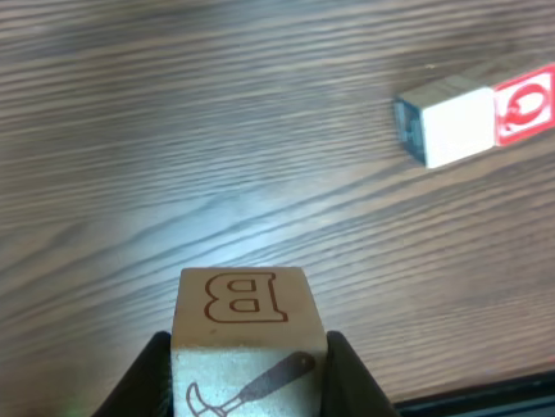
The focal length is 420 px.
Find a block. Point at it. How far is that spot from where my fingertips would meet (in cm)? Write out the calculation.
Where the fingertips would meet: pixel (237, 356), depth ≈ 9.5 cm
Block: pixel (249, 343), depth ≈ 8.0 cm
Forward = object depth − fingertip depth = 8.0 − 9.5 = -1.5 cm
Right of the fingertips ≈ 0.2 cm
Down from the fingertips ≈ -0.8 cm
Distance = √(forward² + right² + down²) = √((-1.5)² + 0.2² + (-0.8)²) = 1.7 cm
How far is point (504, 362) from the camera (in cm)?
31.1
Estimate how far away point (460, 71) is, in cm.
20.2
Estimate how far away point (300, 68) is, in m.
0.194
